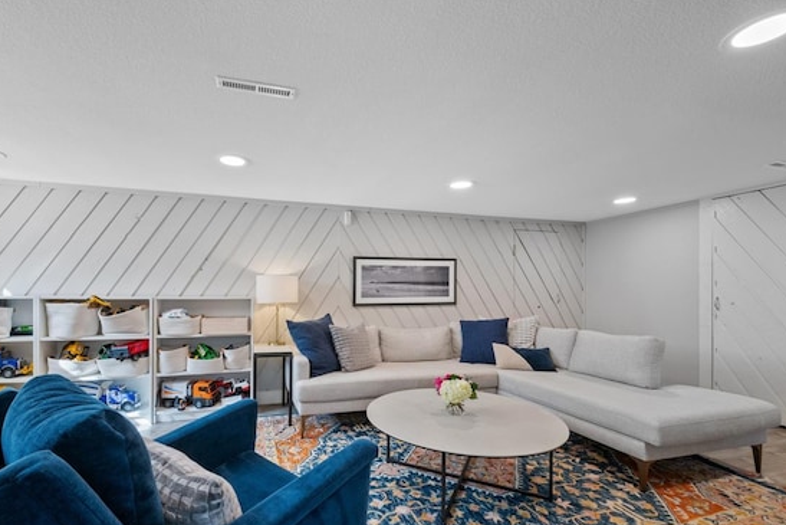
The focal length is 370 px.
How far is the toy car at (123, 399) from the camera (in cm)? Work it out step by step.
Opposite edges: (102, 389), (140, 406)
True span ≈ 37.2 cm
Apparent span = √((140 − 102)² + (406 − 389)²) = 42 px
Distance from the camera = focal length × true span / apparent span = 370 × 37.2 / 42 = 327.7 cm
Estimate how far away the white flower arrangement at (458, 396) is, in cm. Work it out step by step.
Opposite edges: (435, 388), (477, 388)
True span ≈ 25.9 cm
Apparent span = 477 − 435 = 42 px
Distance from the camera = focal length × true span / apparent span = 370 × 25.9 / 42 = 228.2 cm
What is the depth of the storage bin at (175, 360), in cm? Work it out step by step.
Opposite edges: (158, 359), (188, 359)
True span ≈ 26.3 cm
Apparent span = 188 − 158 = 30 px
Distance from the camera = focal length × true span / apparent span = 370 × 26.3 / 30 = 324.4 cm
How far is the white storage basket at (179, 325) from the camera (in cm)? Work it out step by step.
Opposite edges: (158, 327), (200, 325)
True span ≈ 36.8 cm
Apparent span = √((200 − 158)² + (327 − 325)²) = 42 px
Distance from the camera = focal length × true span / apparent span = 370 × 36.8 / 42 = 324.2 cm
